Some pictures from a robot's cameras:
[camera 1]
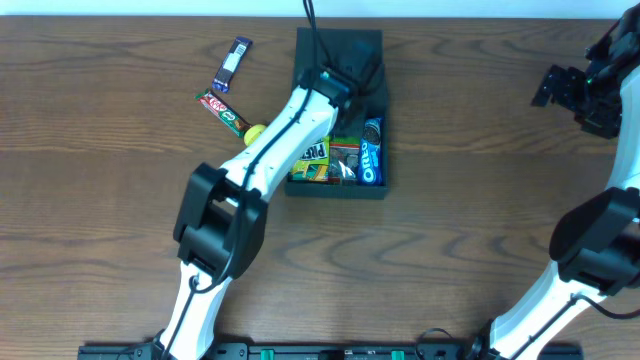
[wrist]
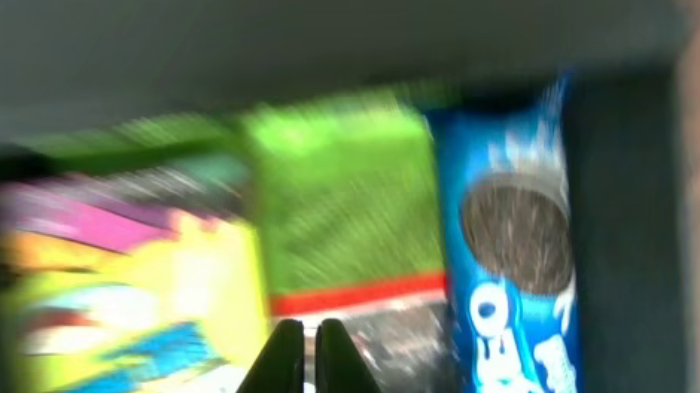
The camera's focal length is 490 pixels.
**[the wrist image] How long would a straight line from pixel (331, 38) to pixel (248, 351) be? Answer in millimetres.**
They're about 93 millimetres apart.

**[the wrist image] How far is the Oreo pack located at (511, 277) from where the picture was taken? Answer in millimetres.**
The depth is 158 millimetres.

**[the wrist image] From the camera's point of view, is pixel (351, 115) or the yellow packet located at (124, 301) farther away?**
I think pixel (351, 115).

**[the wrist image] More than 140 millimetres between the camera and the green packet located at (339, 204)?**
Yep

